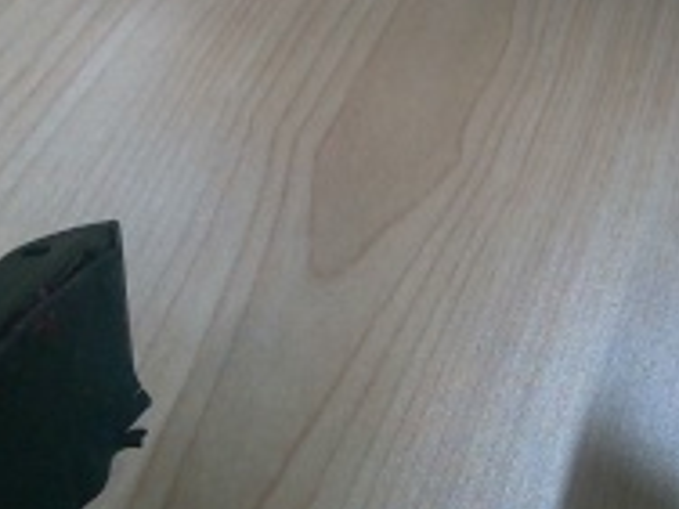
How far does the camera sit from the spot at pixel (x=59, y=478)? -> The spot at pixel (x=59, y=478) is at a depth of 7.8 cm.
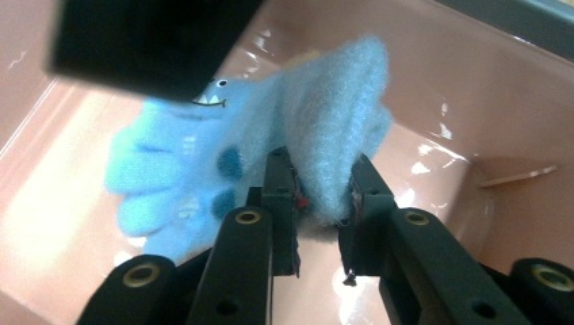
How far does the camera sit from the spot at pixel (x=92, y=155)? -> The spot at pixel (x=92, y=155) is at a depth of 16.0 cm.
